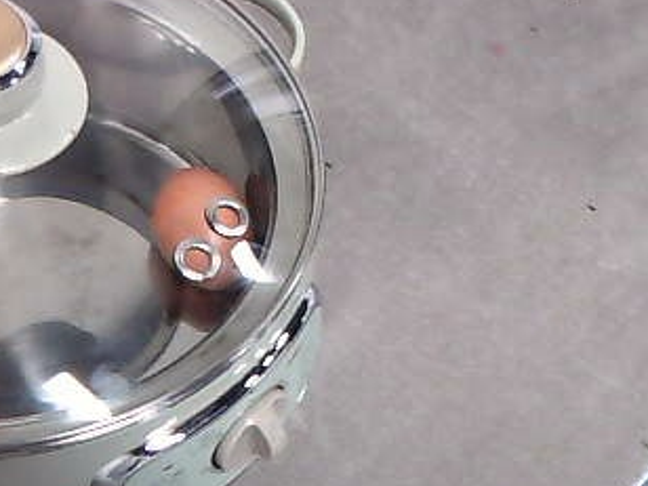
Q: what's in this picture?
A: a brown egg sits inside a pale electric pot with a clear lid, on a plain grey surface.
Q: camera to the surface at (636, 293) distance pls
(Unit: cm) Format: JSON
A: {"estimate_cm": 56.7}
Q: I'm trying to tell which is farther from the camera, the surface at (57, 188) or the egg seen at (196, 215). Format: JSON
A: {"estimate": "surface at (57, 188)"}
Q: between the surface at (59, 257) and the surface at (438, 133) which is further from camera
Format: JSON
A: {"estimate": "surface at (438, 133)"}
